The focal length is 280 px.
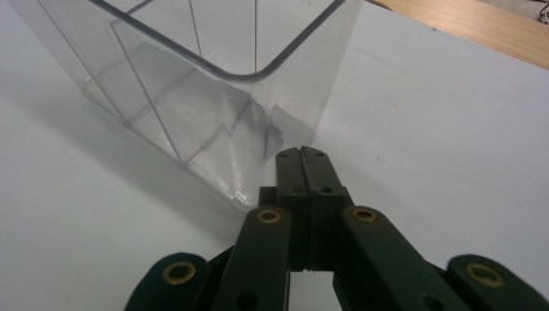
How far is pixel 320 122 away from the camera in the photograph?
157 mm

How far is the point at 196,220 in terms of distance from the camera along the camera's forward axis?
4.98 inches

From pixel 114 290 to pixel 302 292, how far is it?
75 millimetres

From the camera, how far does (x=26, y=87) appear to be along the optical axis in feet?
0.517

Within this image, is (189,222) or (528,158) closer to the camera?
(189,222)

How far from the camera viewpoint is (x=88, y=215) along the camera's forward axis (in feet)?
0.409

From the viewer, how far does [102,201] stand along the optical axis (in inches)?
5.05

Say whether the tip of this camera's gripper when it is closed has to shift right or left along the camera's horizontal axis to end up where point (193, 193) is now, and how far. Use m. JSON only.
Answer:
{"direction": "left", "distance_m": 0.047}

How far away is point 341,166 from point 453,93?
0.311 feet

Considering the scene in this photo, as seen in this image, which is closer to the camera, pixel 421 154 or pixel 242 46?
pixel 421 154

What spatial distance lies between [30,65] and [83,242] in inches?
4.72

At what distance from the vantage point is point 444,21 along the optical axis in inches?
9.52

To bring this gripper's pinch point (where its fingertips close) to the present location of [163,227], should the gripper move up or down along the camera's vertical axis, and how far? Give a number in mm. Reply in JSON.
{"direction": "down", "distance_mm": 26}

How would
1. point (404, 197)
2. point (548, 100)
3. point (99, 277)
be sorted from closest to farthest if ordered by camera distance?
point (99, 277), point (404, 197), point (548, 100)

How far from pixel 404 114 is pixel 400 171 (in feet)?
0.127

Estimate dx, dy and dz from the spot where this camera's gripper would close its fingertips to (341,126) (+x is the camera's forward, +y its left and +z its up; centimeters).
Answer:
(4.5, -2.9, 2.2)

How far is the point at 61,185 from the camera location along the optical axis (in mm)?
131

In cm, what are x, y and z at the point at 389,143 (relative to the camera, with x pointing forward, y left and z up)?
(15.3, -6.3, 0.6)

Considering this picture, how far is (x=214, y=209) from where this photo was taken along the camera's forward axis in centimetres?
12.9

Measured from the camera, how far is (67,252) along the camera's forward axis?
0.384 ft

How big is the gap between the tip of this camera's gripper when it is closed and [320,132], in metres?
0.049

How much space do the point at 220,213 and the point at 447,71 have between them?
0.170 metres

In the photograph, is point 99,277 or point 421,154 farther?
point 421,154

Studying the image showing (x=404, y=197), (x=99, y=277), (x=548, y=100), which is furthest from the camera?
(x=548, y=100)

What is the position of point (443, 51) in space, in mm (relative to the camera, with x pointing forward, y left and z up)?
(194, -118, 72)

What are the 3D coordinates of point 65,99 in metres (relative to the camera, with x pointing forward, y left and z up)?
(0.155, 0.116, 0.031)

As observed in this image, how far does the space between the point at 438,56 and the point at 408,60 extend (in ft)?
0.076
